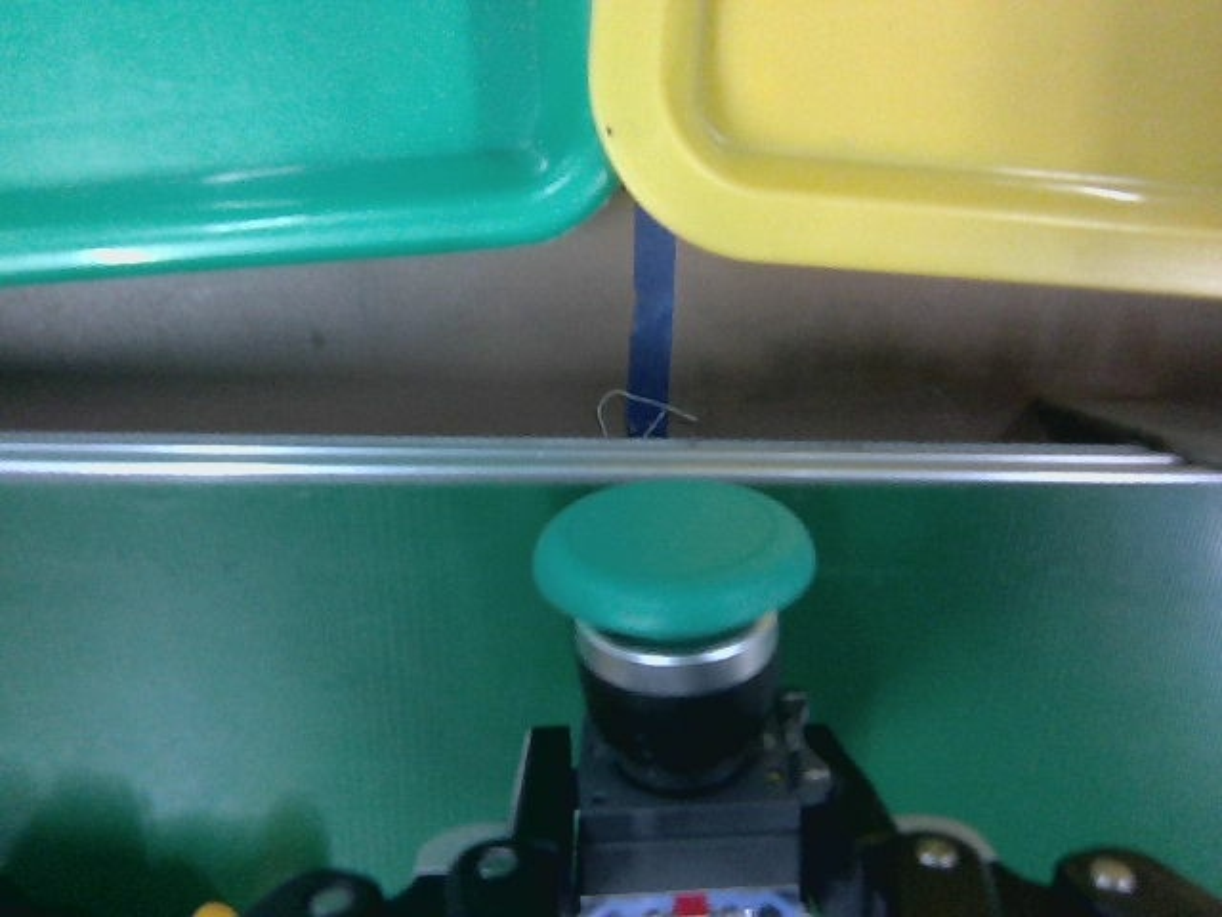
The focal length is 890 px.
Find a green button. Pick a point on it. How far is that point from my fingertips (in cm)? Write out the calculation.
Where the fingertips would meet: pixel (680, 778), depth ~ 16.0 cm
Green button: pixel (663, 562), depth ~ 13.2 cm
Forward = object depth - fingertip depth = 13.2 - 16.0 = -2.8 cm
Right of the fingertips ~ -0.5 cm
Down from the fingertips ~ -4.2 cm
Total distance = sqrt(forward**2 + right**2 + down**2) = sqrt((-2.8)**2 + (-0.5)**2 + (-4.2)**2) = 5.1 cm
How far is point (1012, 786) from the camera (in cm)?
17.3
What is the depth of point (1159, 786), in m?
0.17
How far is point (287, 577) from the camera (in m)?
0.16
